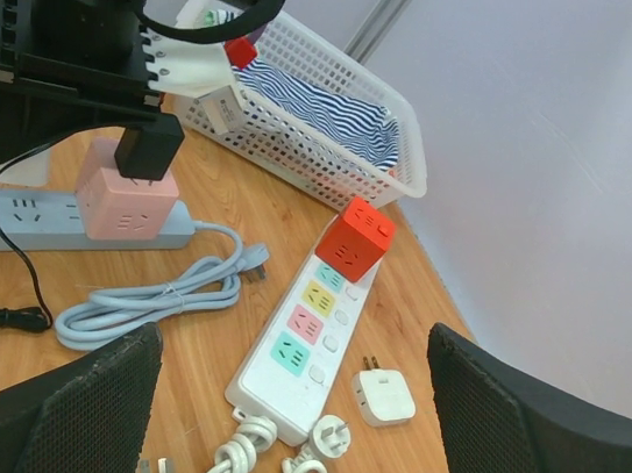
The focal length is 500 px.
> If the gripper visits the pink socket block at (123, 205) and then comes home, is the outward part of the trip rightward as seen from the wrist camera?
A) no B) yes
A)
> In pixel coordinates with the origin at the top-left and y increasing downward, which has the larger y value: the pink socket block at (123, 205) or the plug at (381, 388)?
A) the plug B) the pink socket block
A)
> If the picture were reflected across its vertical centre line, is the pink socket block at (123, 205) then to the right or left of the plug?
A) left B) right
B)
